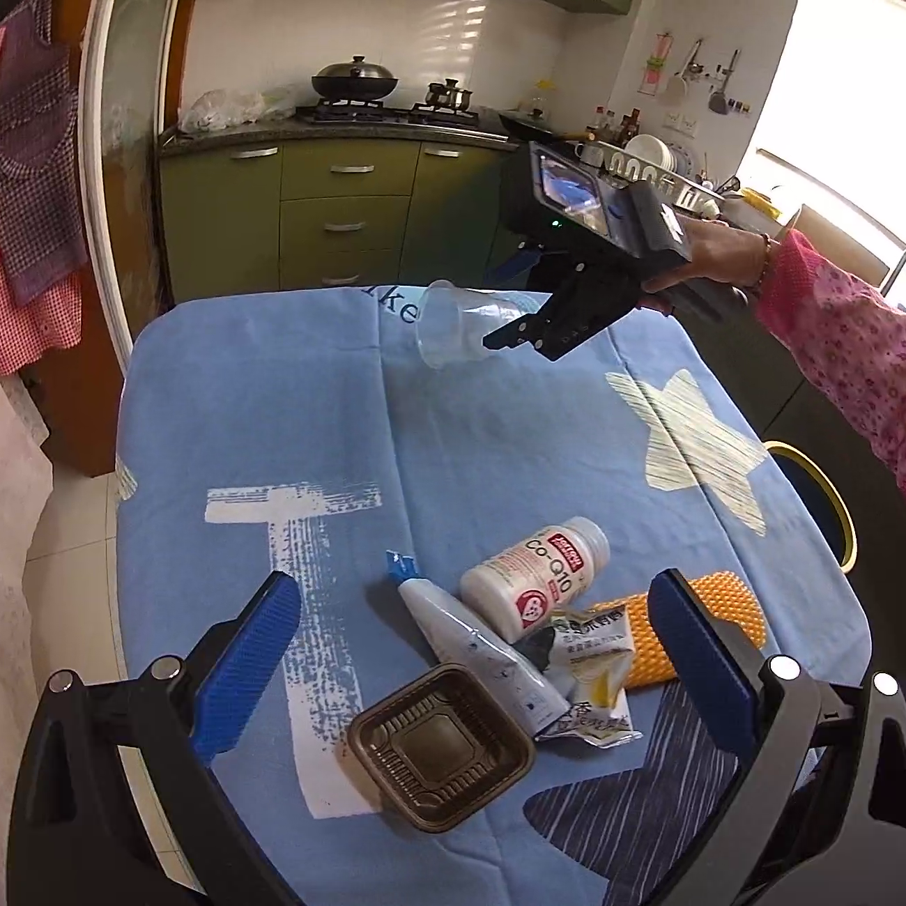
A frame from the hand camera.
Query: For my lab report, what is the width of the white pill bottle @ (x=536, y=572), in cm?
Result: 4.2 centimetres.
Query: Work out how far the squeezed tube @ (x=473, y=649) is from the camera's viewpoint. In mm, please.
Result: 197 millimetres.
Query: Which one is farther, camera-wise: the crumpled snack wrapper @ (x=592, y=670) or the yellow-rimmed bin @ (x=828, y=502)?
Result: The yellow-rimmed bin.
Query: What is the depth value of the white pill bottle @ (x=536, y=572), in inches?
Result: 8.3 inches.
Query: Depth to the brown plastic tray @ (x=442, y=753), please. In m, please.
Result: 0.170 metres.
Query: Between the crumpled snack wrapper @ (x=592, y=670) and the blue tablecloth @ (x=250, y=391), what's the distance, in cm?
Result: 30.5 centimetres.
